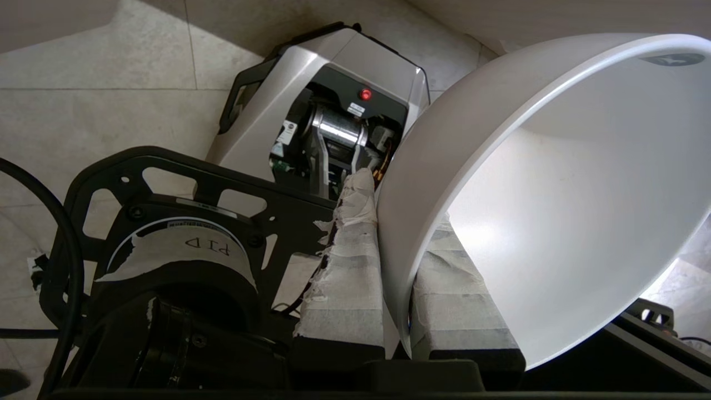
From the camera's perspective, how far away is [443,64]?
1.190m

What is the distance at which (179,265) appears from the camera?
19.7 centimetres

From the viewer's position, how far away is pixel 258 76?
2.763ft

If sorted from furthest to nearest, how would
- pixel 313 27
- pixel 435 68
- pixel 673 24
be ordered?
pixel 435 68
pixel 313 27
pixel 673 24

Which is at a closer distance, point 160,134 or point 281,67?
point 281,67

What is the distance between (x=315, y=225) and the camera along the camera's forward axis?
0.304 meters

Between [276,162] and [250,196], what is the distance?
0.827 metres

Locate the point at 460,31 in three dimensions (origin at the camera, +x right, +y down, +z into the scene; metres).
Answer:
(0.309, -0.510, 1.054)

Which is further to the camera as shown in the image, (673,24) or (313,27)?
(313,27)

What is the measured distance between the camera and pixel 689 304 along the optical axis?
98.44 inches

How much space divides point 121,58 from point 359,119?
2.097 feet

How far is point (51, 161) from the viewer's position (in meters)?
1.014

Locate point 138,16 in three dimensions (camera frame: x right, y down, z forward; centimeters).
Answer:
(-54.5, -47.5, 90.2)

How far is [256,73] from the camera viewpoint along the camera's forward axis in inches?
33.02

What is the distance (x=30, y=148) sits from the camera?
3.229ft

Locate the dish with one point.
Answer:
(555,195)

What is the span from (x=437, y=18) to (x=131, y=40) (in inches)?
32.96

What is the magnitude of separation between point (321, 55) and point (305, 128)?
0.199m
